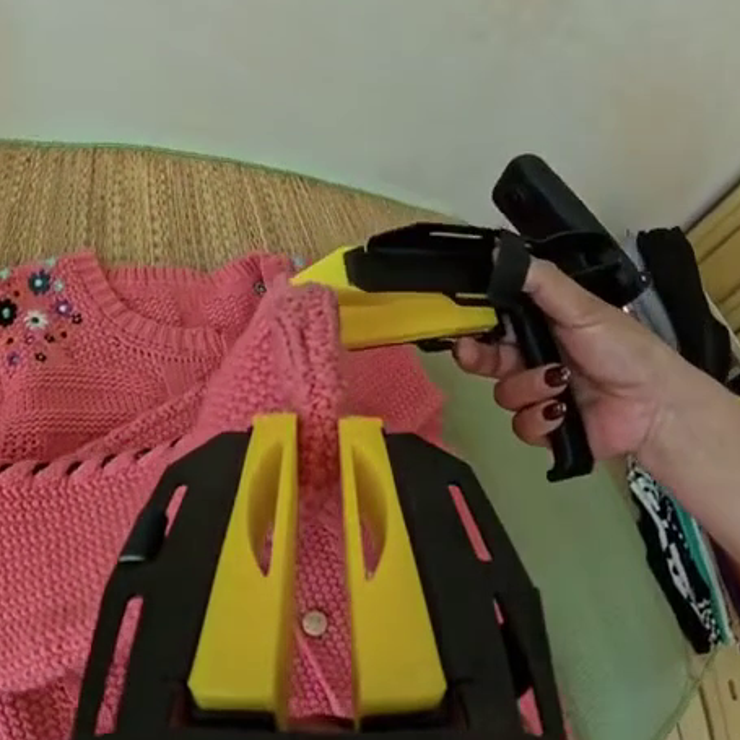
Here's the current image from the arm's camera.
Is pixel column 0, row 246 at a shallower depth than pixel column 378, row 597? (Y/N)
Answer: N.
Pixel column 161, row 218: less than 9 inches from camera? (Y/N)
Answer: N.
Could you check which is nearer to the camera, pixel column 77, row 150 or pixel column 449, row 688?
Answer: pixel column 449, row 688
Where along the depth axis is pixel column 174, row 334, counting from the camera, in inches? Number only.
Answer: 15.5
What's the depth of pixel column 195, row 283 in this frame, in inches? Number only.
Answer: 17.9
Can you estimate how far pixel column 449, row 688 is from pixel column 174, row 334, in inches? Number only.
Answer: 15.5
